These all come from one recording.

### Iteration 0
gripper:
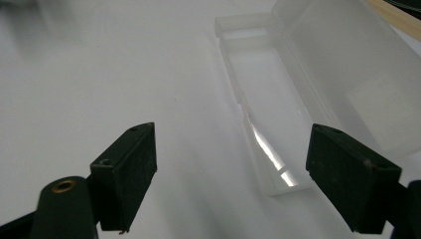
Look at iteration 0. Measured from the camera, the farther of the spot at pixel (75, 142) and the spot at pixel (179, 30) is the spot at pixel (179, 30).
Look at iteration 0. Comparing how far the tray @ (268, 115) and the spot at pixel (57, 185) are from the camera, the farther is the tray @ (268, 115).

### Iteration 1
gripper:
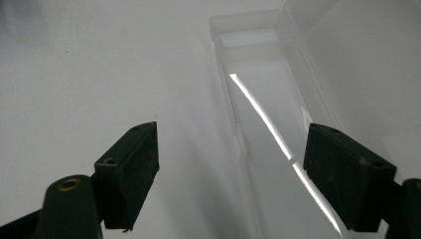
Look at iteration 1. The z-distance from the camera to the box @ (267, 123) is 17.8 centimeters.
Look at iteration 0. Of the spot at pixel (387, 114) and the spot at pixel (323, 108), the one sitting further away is the spot at pixel (323, 108).
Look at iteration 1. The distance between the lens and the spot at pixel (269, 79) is 19.9 centimeters.
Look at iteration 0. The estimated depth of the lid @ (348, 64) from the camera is 19.1 centimeters.
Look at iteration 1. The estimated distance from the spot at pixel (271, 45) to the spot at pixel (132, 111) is 14.9 centimeters.
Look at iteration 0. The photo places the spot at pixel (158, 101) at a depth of 22.2 centimeters.
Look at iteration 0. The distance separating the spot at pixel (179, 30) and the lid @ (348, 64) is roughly 19.9 centimeters.
